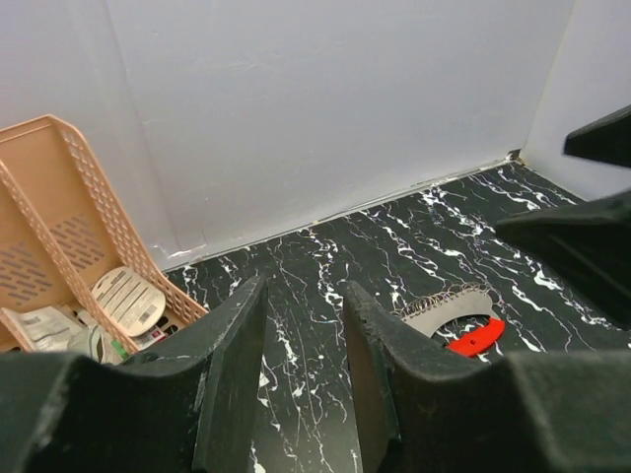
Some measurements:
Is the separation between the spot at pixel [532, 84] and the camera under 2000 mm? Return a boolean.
true
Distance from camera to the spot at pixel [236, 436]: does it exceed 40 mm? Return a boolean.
true
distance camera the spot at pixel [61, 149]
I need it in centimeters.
about 47.8 cm
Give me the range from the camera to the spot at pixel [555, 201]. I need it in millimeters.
about 729 mm
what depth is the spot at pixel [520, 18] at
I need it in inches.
about 26.7 in
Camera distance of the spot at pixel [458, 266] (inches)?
about 24.1 in
